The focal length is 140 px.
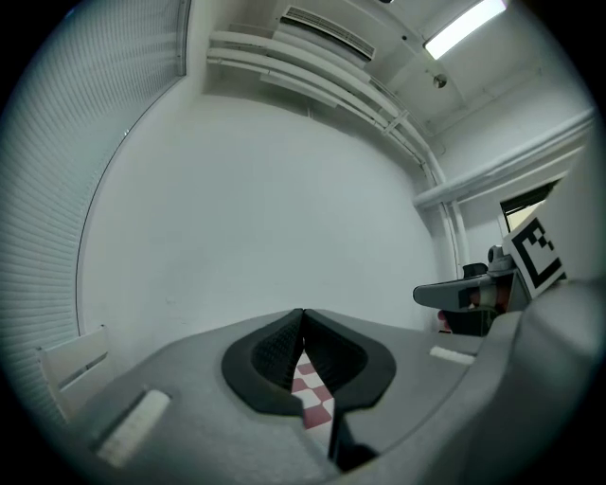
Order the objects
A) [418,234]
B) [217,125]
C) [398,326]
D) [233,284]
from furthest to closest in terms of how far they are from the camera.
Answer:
[418,234], [398,326], [217,125], [233,284]

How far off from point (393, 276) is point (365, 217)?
1.920 feet

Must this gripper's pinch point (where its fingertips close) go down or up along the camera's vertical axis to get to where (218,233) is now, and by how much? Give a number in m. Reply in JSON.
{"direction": "up", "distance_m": 0.097}

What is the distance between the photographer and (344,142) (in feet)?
4.179

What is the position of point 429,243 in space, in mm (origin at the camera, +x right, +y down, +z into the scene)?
(1804, 25, 1649)

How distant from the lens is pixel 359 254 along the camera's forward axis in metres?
1.006

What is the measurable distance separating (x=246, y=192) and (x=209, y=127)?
608mm

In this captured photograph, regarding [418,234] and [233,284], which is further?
[418,234]

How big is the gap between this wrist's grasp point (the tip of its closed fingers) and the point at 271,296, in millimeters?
656

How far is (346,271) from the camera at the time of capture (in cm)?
92.5

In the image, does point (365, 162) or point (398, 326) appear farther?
point (365, 162)

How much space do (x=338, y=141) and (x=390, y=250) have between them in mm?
1173

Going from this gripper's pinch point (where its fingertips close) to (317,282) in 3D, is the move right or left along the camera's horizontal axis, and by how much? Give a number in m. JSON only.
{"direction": "right", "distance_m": 0.079}

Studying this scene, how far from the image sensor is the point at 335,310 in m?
0.833

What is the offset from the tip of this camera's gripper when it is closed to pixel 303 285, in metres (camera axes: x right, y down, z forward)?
(-0.005, 0.191, 0.673)

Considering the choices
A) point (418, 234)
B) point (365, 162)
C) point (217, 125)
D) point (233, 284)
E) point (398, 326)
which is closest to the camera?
point (233, 284)

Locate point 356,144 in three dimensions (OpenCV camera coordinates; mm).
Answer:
(601, -1100, 1368)

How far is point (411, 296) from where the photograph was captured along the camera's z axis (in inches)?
48.07

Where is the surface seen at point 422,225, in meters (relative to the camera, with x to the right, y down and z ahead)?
(1.677, -0.228, 1.652)

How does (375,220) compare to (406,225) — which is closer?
(375,220)

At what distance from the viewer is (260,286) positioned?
2.265ft

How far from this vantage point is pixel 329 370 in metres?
0.073

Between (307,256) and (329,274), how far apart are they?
0.620ft

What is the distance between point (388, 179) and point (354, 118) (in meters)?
1.031

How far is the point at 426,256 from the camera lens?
1535mm

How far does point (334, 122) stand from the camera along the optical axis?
4.329ft

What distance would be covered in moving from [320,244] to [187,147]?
1.053m
